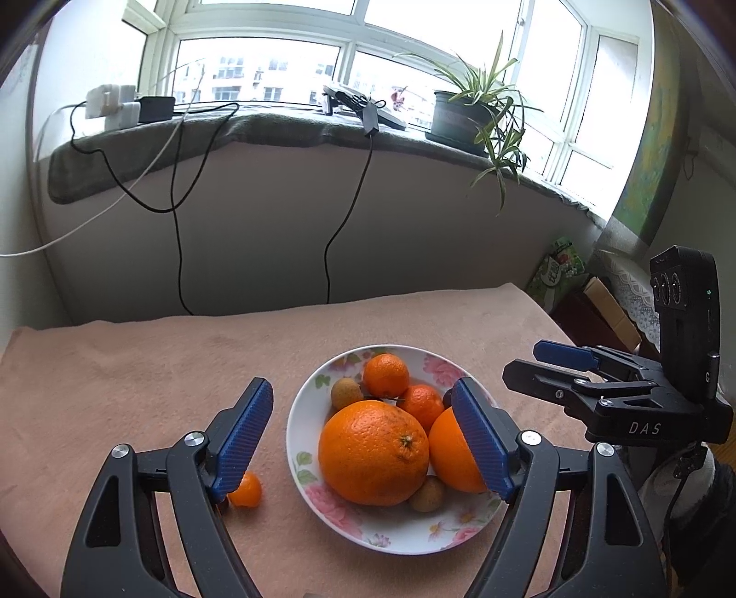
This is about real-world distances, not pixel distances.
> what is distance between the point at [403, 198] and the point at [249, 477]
Approx. 42.5 centimetres.
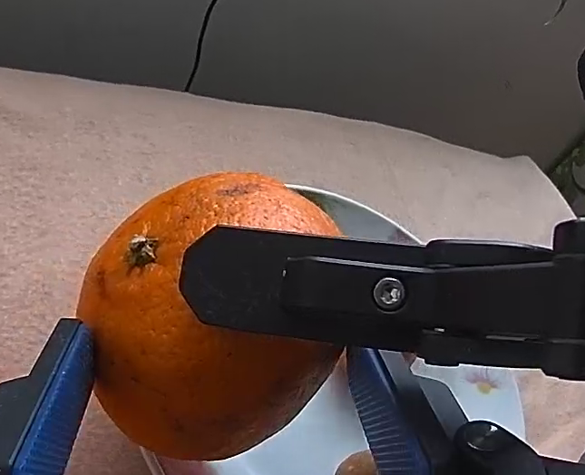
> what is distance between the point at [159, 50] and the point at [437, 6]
Approx. 27.0 centimetres.
